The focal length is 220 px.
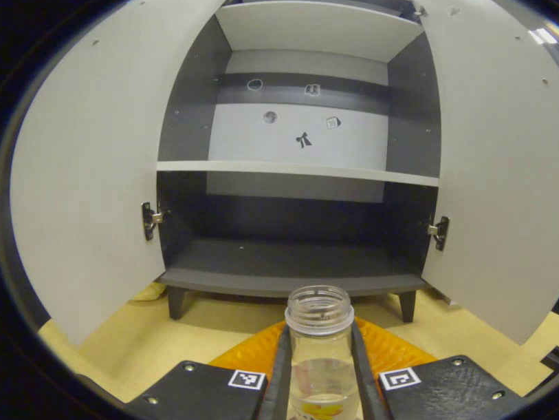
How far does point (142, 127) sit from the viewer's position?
10.09 inches

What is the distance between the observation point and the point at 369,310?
1.424 ft

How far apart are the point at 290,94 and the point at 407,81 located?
0.328m

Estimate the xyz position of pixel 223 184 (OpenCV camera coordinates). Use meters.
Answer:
(-0.154, -0.079, 0.586)

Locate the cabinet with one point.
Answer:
[307, 165]

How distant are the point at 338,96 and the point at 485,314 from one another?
66.9cm

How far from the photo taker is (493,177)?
17.7cm

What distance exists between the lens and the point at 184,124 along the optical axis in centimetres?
41.9

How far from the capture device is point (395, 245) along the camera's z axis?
1.553ft

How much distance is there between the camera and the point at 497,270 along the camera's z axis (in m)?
0.158

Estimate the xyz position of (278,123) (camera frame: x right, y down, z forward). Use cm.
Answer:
(-1.0, -27.4, 57.7)

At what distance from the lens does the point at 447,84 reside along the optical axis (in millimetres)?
244

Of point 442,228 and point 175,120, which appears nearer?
point 442,228

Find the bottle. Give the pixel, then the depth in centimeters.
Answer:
[321, 358], 9.4 centimeters

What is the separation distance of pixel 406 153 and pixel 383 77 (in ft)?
1.070

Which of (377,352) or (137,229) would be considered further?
(137,229)

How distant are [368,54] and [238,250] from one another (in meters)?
0.745

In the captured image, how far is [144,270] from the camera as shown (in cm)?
28.8

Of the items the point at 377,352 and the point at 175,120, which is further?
the point at 175,120
